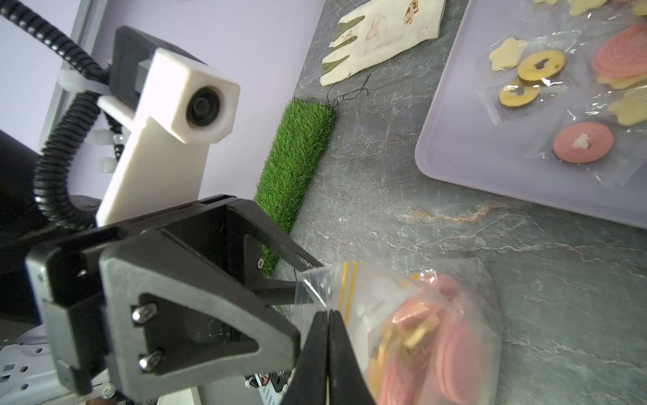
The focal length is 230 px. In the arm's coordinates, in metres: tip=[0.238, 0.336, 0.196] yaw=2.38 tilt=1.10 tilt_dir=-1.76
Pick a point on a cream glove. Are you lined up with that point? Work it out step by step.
Cream glove: at (385, 27)
Going straight down, the gripper lands at: (325, 326)
Offset right in the picture: about -0.038 m, ignoring height (the point only appears right of the landing spot because of the viewpoint)
Offset up in the picture: about 0.396 m
Picture right, in the arm's axes = (cos(yaw), sin(yaw)) = (cos(2.38), sin(2.38)) = (-0.724, 0.690)
Picture up, in the arm's axes = (-sin(yaw), cos(yaw)) = (-0.690, -0.724)
Move = offset right * picture right + offset up * picture up = -0.038 * (-0.724, 0.690) + 0.396 * (-0.690, -0.724) = (-0.246, -0.313) m
New position = tip + move = (0.238, 0.336) + (-0.246, -0.313) = (-0.008, 0.023) m
Distance to move = sqrt((-0.246)^2 + (-0.313)^2) = 0.398 m
Lined up (within 0.02 m)? 0.398 >= 0.02, so no
